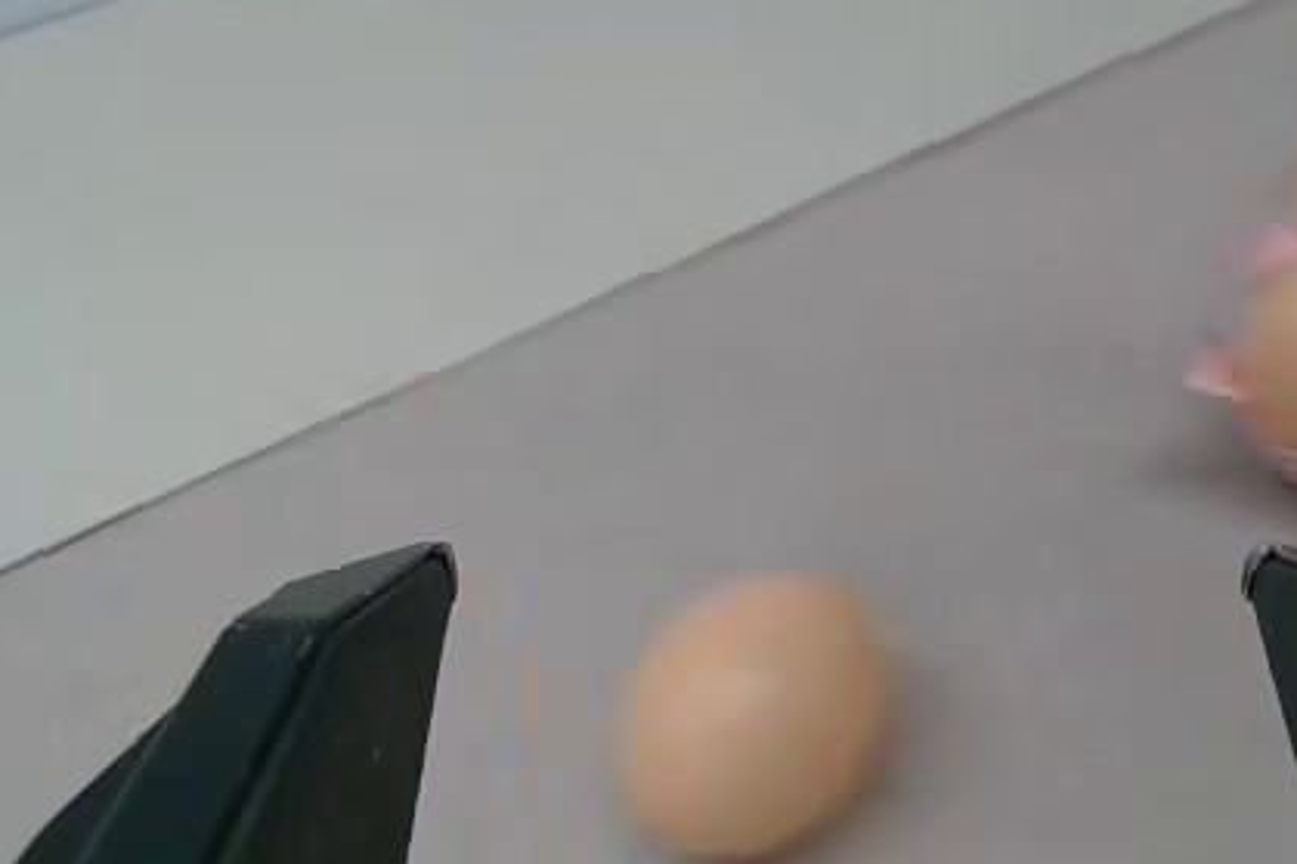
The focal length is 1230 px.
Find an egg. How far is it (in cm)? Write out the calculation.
Pixel: (753, 716)
Edges: (759, 574), (759, 862)
Size in pixels = 862 - 574 = 288 px
Real size ~ 4.4 cm
Distance from the camera = focal length * real size / size in pixels = 1230 * 4.4 / 288 = 18.8 cm
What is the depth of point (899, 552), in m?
0.229
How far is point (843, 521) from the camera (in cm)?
23.7
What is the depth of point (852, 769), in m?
0.189
